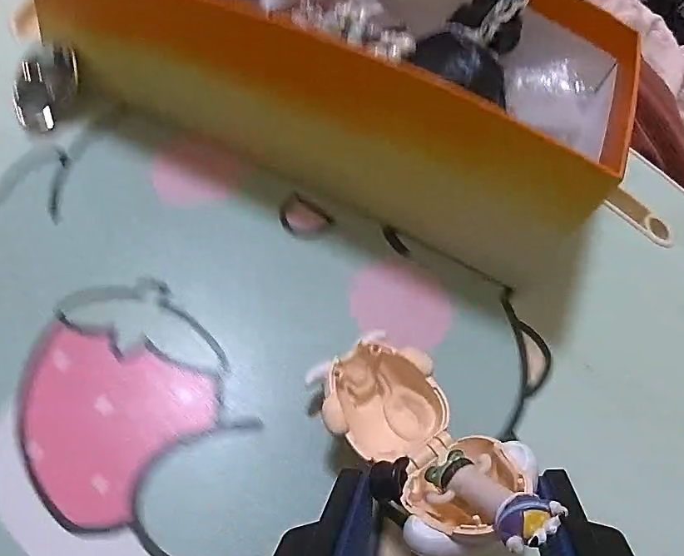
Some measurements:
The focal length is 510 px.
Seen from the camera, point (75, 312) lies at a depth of 5.9 in.
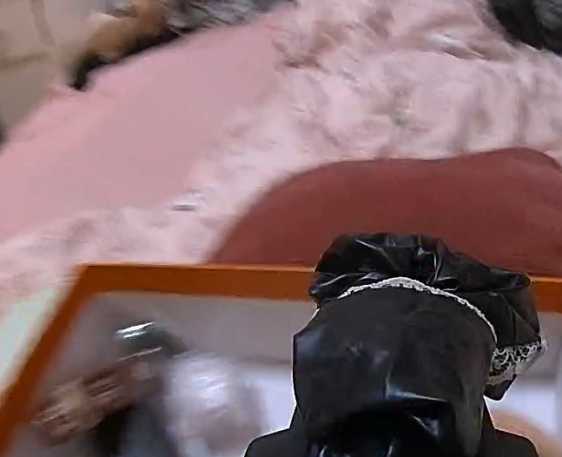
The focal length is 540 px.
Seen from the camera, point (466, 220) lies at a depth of 11.8 in.
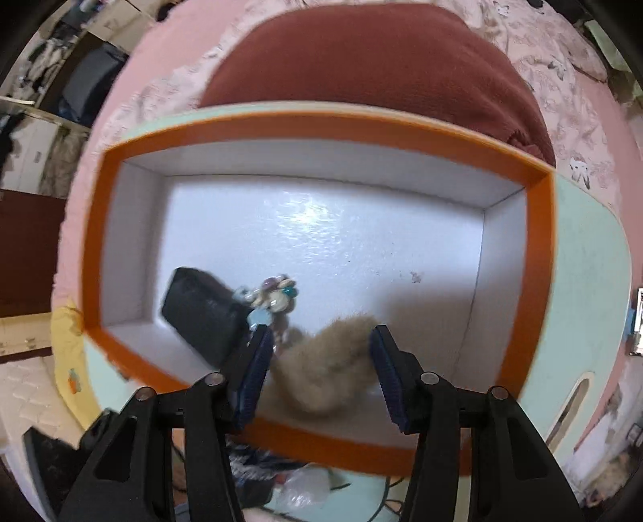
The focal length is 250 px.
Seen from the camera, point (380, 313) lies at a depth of 5.2 in.
